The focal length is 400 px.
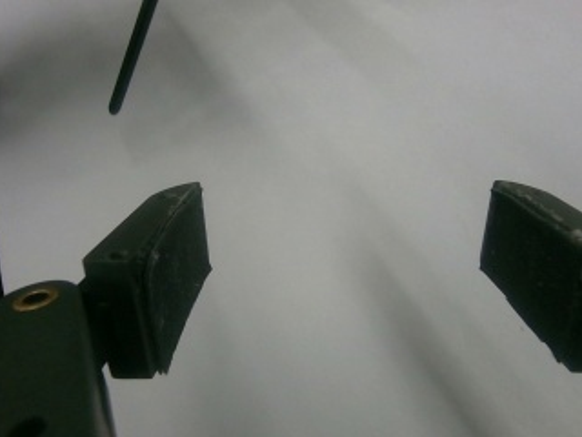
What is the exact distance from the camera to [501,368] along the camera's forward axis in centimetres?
13.4

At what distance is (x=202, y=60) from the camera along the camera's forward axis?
0.266 meters

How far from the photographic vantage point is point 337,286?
16.6cm

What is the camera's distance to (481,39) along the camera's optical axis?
212mm

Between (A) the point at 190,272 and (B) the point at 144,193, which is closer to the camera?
(A) the point at 190,272

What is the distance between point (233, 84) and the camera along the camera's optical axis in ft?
0.808

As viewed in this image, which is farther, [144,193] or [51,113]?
[51,113]

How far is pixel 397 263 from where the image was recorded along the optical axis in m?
0.164

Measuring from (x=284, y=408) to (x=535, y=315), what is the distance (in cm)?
10.1

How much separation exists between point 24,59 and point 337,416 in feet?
1.157

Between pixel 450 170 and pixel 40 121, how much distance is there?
26.7 centimetres

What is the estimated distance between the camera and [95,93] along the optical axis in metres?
0.279

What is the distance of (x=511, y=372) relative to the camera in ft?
0.436

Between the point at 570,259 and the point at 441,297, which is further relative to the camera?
the point at 441,297

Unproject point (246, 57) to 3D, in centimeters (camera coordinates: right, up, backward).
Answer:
(-2.8, 10.4, -25.6)

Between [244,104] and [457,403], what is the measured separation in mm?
186

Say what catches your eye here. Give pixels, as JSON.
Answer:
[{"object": "brush", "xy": [131, 59]}]

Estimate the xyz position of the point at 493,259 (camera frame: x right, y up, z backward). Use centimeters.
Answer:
(5.0, -1.0, -9.3)
